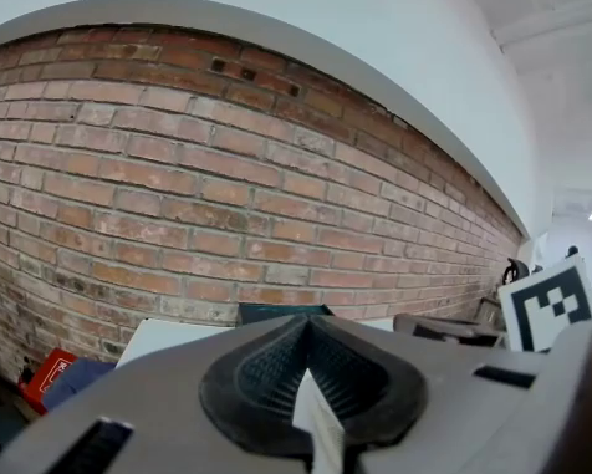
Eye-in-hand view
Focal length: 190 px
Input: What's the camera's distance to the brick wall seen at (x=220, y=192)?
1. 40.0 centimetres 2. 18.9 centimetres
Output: 1. 40.0 centimetres
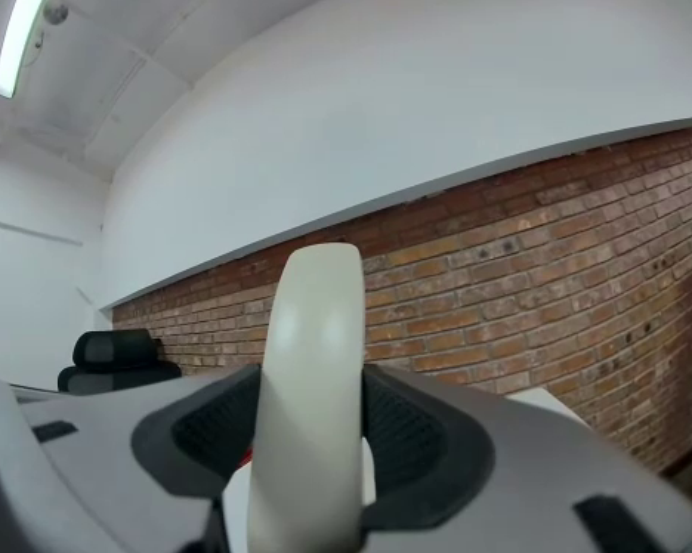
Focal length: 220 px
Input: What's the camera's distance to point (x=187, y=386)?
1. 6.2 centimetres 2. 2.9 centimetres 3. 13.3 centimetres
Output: 1. 6.2 centimetres
